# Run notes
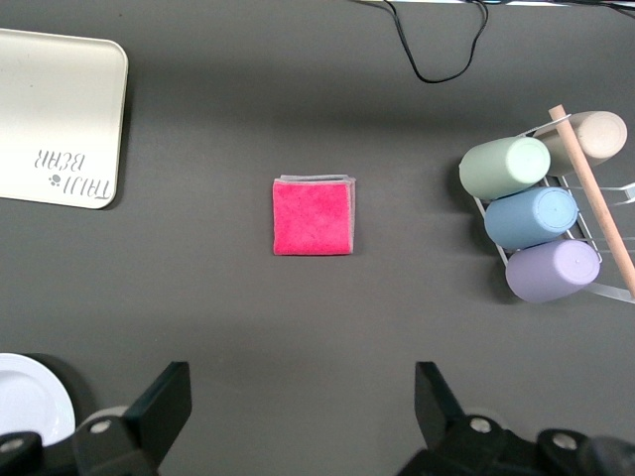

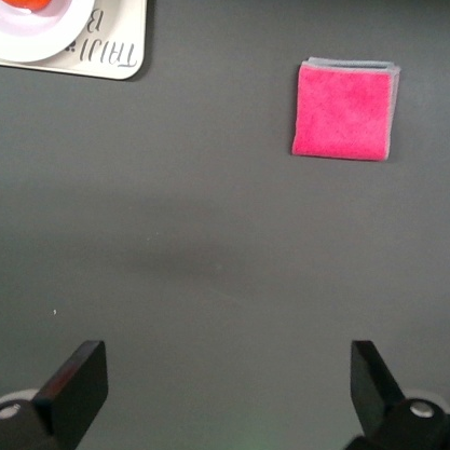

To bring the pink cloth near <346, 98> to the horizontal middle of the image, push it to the left.
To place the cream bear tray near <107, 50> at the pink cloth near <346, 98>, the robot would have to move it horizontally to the right in the image.
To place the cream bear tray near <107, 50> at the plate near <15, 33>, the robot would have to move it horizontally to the left in the image.
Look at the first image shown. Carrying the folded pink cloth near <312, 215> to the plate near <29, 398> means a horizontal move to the left in the frame.
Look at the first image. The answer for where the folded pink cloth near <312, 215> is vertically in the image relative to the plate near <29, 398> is up.
